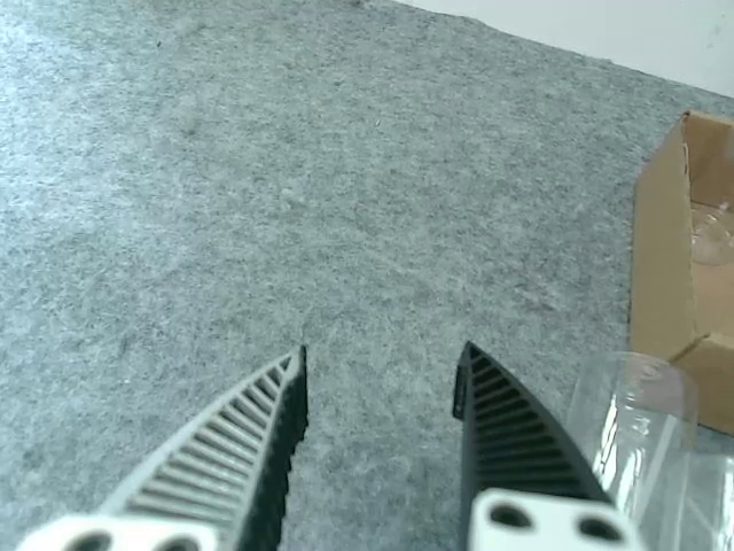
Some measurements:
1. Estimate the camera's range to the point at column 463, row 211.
about 27.7 cm
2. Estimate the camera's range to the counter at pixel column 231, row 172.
about 26.9 cm
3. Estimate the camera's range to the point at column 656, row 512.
about 18.5 cm
